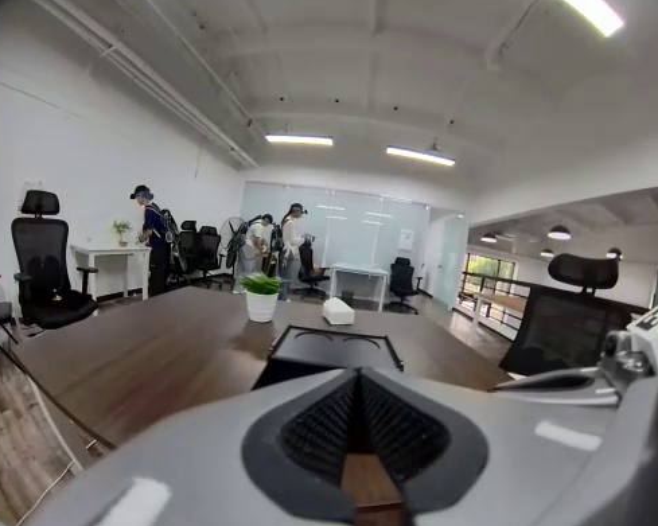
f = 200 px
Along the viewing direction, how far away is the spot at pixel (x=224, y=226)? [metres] 4.05
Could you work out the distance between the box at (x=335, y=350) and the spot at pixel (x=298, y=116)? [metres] 4.33
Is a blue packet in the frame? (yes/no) no
